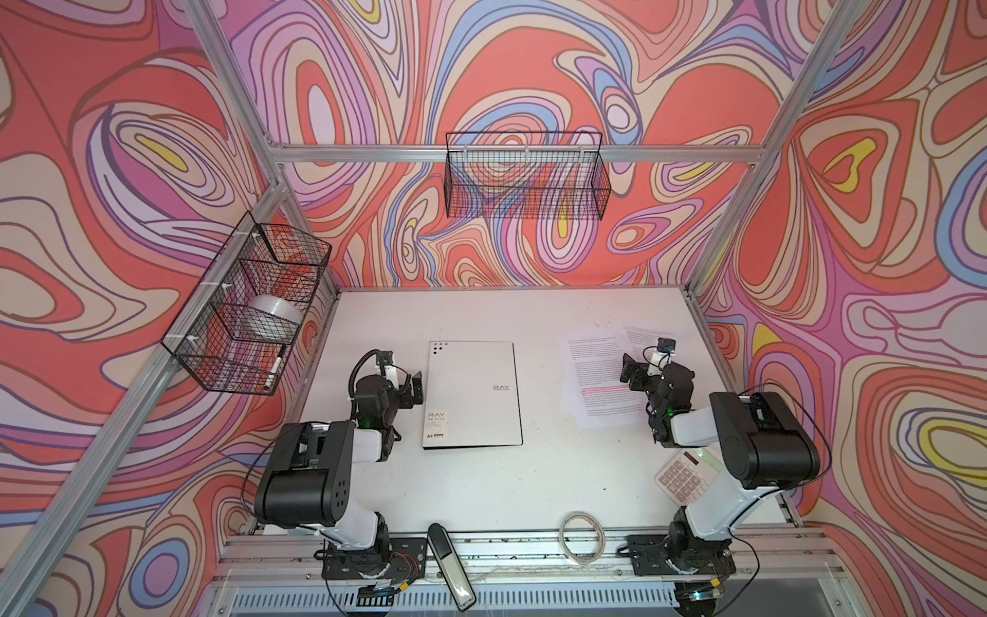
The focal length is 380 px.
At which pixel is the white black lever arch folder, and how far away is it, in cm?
(471, 393), 99.6 cm
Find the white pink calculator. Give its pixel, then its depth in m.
(692, 470), 0.839 m
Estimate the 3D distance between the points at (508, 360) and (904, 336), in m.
0.776
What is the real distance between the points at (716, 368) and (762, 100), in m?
0.662
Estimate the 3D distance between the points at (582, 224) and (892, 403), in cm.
76.9
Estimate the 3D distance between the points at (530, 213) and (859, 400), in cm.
83.4
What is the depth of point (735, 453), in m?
0.510
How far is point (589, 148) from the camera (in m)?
0.918
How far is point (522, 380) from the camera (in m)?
1.015
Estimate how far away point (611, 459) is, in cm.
88.1
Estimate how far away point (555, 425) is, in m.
0.929
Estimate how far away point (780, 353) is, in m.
0.885
